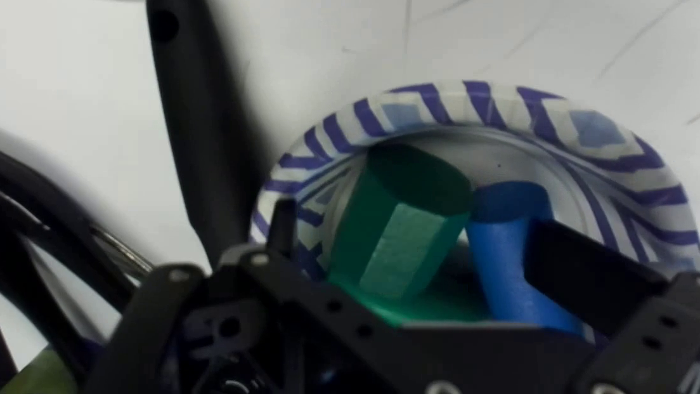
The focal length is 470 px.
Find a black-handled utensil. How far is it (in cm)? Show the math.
Pixel: (220, 176)
Endpoints: (167, 128), (241, 108)
Span in the image = sqrt((241 - 167)^2 + (128 - 108)^2) = 77 px
True span ≈ 3.0 cm
Depth = focal length * true span / span in the image = 470 * 3.0 / 77 = 18.3 cm
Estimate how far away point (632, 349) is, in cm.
8.0
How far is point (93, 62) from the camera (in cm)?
20.5
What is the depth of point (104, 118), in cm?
21.7
